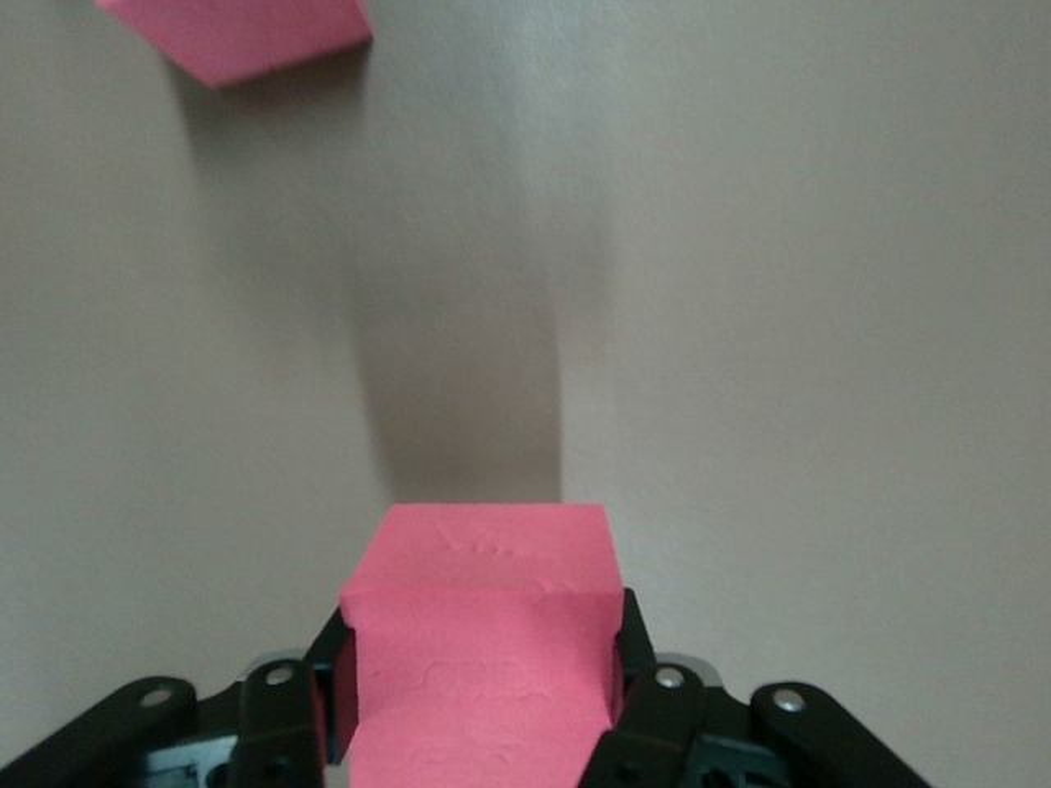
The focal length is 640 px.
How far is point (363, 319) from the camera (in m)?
0.23
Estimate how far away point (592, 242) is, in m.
0.23
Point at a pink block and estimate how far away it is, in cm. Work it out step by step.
Location: (483, 606)
Edge pixels: (358, 645), (613, 645)
Apparent span = 613 - 358 = 255 px
True span ≈ 5.2 cm
Depth = focal length · true span / apparent span = 640 · 5.2 / 255 = 13.1 cm
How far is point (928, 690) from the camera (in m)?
0.26
